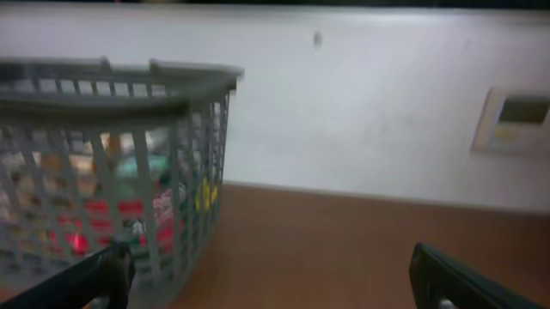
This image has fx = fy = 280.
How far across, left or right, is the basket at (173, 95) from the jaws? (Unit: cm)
Roughly 8.9 centimetres to the left.

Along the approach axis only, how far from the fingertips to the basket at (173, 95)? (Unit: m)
Something like 0.172 metres.

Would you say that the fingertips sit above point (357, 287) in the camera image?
Yes.

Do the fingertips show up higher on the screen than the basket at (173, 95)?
No.

